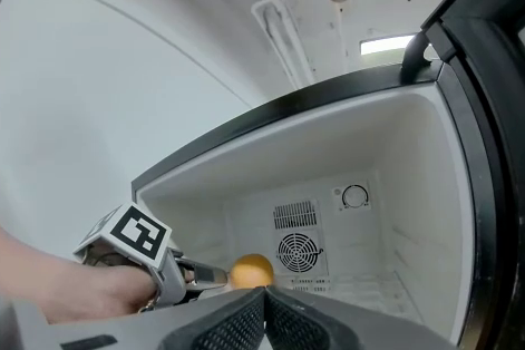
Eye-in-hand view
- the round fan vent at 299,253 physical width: 80mm
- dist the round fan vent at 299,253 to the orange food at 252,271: 109mm
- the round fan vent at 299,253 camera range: 314mm
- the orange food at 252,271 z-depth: 246mm
